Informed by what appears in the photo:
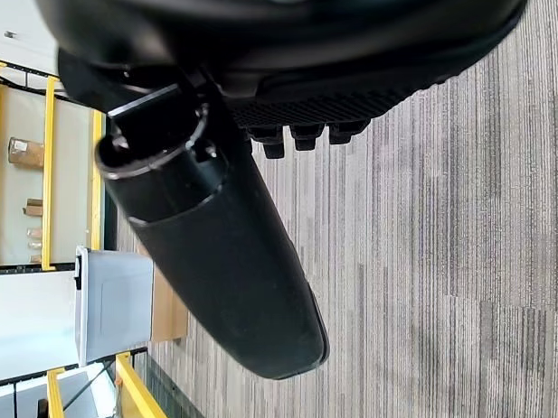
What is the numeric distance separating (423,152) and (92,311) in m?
1.46

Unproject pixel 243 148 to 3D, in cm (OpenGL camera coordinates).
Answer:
(-0.9, 1.5, -6.6)

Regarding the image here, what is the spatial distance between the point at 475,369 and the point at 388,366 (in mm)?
186

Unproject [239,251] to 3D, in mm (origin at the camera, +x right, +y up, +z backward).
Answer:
(-10, -11, -65)

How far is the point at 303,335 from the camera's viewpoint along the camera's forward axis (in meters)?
0.08

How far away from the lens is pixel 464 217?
562 millimetres

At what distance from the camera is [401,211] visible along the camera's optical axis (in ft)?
2.17

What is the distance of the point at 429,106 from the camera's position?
630 millimetres

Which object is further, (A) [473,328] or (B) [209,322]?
(A) [473,328]

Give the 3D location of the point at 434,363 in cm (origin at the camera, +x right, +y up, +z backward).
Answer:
(33.6, -33.6, -57.8)

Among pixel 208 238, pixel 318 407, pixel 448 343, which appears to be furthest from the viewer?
pixel 318 407

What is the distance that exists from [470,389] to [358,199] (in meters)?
0.48

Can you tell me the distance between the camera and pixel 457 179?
0.58 m

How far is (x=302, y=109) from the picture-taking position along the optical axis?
0.269 feet

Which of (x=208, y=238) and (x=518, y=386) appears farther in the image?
(x=518, y=386)

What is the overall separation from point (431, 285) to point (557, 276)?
0.670 ft

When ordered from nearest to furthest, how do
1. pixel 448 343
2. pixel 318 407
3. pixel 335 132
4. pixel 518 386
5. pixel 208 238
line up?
1. pixel 208 238
2. pixel 335 132
3. pixel 518 386
4. pixel 448 343
5. pixel 318 407

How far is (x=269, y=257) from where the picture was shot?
0.230 ft

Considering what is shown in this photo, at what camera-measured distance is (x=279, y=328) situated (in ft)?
0.25

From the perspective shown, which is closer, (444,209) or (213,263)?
(213,263)

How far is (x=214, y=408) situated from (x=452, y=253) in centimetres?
126.9

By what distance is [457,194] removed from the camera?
0.58 metres

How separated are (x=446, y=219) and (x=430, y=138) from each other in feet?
0.61
